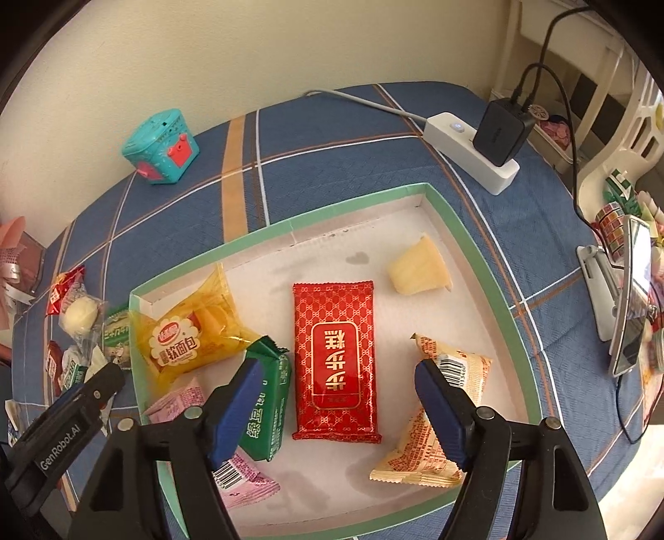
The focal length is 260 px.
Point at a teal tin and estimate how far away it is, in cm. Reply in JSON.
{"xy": [162, 147], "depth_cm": 21.4}
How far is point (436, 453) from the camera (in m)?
0.111
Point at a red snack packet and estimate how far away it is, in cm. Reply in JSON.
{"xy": [335, 391], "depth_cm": 15.6}
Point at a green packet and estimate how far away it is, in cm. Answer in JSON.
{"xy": [261, 439], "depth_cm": 12.4}
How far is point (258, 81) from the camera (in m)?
0.264
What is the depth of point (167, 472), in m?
0.132
